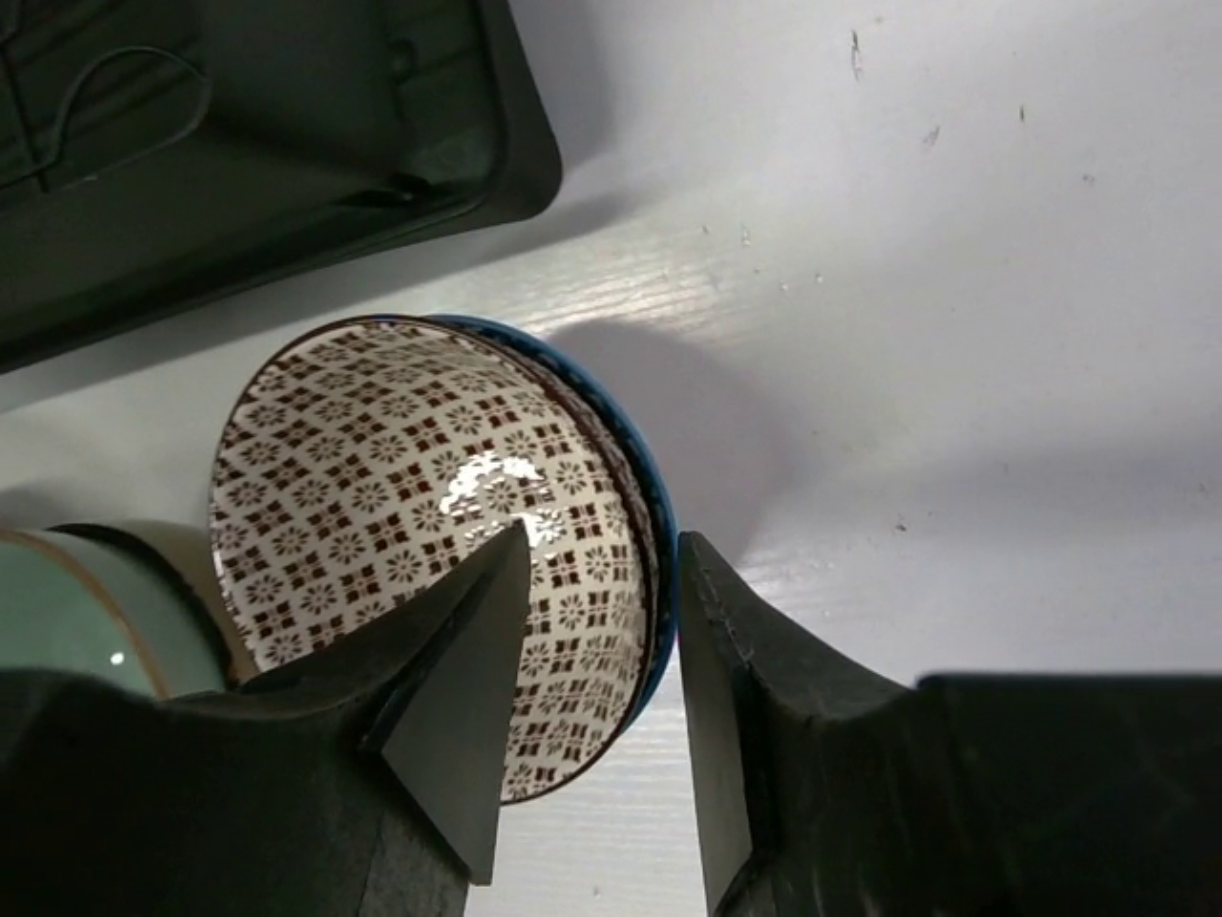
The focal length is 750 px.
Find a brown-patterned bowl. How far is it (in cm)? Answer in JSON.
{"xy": [388, 440], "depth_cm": 21.0}
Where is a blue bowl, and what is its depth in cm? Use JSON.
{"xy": [527, 344], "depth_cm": 16.2}
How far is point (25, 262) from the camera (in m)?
0.18
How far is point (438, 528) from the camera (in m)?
0.22
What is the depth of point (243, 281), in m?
0.22
